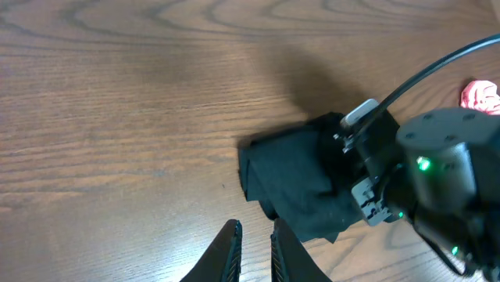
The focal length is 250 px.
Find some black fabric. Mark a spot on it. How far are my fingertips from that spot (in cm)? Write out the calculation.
Where the fingertips would meet: pixel (249, 231), depth ≈ 9.5 cm
Black fabric: pixel (298, 176), depth ≈ 39.9 cm
Ahead = object depth − fingertip depth = 39.9 − 9.5 = 30.4 cm
Right of the fingertips ≈ 7.3 cm
Down from the fingertips ≈ 2.1 cm
Straight-line distance = √(ahead² + right² + down²) = √(30.4² + 7.3² + 2.1²) = 31.3 cm
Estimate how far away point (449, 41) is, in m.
0.605
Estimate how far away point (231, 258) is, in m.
0.065
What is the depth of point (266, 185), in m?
0.385
